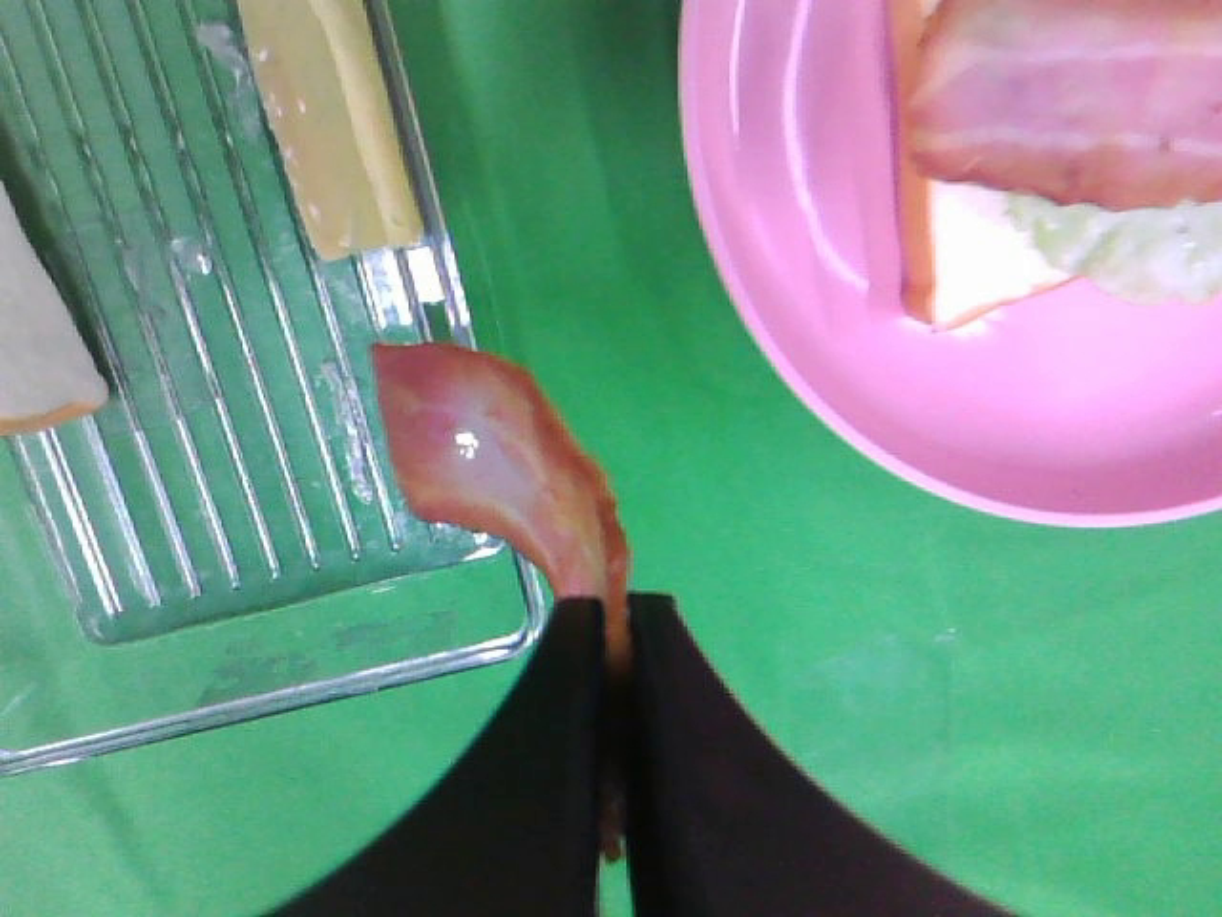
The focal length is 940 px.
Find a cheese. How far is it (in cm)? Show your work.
Pixel: (312, 48)
Endpoints: (276, 136), (390, 105)
Size in pixels = sqrt((390 - 276)**2 + (136 - 105)**2) = 118 px
Real size ~ 2.8 cm
Distance = focal length * real size / size in pixels = 940 * 2.8 / 118 = 22.3 cm
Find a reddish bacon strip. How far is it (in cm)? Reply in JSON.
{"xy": [1062, 100], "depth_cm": 20.0}
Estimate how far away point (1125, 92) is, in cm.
20.0
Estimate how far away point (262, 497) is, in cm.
25.0
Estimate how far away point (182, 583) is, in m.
0.255
